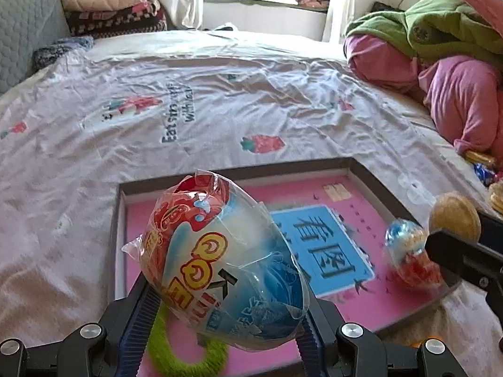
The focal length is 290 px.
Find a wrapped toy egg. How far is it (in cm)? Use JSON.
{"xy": [225, 268], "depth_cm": 8.2}
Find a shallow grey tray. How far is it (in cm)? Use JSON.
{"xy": [253, 172], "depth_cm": 34.5}
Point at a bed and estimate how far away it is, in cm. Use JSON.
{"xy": [42, 169], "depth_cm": 35.2}
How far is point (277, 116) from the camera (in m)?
0.525
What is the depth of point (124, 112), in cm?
50.0
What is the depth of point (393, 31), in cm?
73.9
